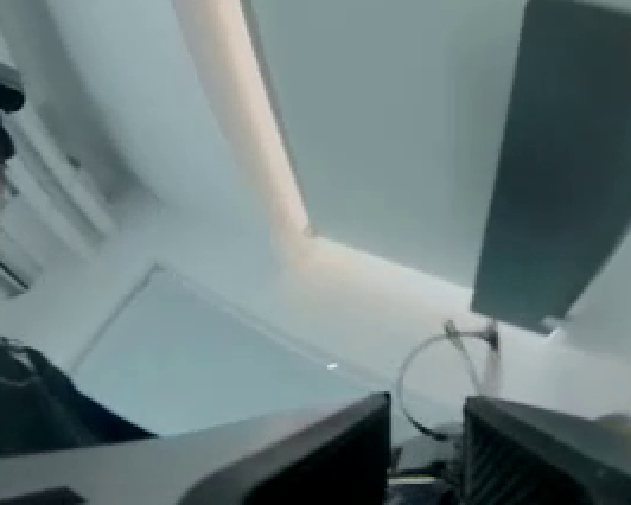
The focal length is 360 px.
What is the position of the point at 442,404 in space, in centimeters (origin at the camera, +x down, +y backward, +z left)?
(48.7, -103.3, -37.3)

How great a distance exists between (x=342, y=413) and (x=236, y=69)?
1.028m

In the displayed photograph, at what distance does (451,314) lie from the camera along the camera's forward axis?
1.172 m

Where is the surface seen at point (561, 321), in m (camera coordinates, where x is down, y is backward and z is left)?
(0.178, -0.701, -0.564)

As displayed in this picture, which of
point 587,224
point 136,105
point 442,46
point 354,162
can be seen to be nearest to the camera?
point 587,224

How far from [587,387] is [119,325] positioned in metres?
1.692

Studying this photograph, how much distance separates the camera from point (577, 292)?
23.97 inches

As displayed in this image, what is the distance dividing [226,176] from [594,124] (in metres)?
1.076

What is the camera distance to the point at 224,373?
1322 mm

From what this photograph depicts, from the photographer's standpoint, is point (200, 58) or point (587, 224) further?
point (200, 58)

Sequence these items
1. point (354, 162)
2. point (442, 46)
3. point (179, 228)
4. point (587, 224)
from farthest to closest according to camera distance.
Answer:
1. point (179, 228)
2. point (354, 162)
3. point (442, 46)
4. point (587, 224)

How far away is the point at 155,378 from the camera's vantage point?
138.2cm

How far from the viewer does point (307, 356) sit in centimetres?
126.3

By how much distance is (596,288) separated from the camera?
54.8cm

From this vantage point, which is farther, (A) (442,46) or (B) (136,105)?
(B) (136,105)

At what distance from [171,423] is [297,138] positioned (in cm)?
107.6

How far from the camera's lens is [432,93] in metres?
0.673

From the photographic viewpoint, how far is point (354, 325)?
1262 millimetres

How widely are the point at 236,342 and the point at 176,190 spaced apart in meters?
0.741

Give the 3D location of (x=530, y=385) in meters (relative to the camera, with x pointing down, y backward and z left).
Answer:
(0.424, -0.920, -0.622)

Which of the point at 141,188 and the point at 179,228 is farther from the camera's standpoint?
the point at 141,188

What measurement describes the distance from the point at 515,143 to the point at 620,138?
15.1cm

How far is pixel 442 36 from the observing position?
0.564 metres
